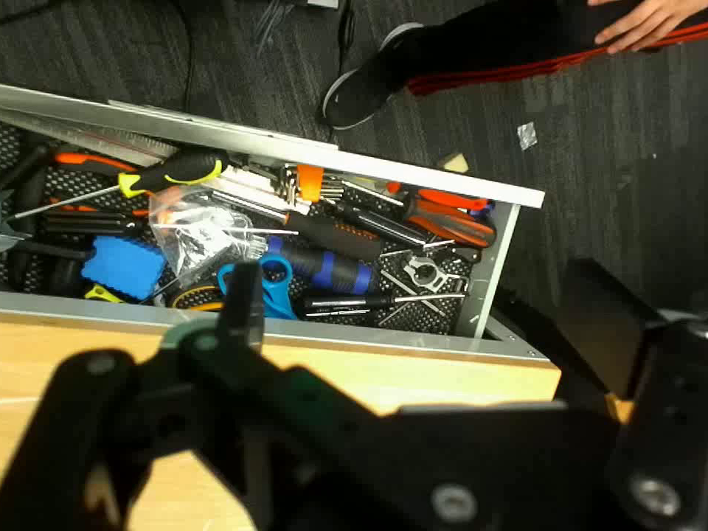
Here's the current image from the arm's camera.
**Pixel <184, 68> vs pixel <265, 490>: how much deeper into the scene is the first? Round it.**
roughly 1.1 meters

**What is the distance between the camera and pixel <289, 67>? Round it.**
roughly 1.3 meters

**pixel <278, 77> further from lens than pixel <487, 141>**
no

**How far off is pixel <487, 141> from pixel <289, 67>? Round it.**
roughly 0.6 meters

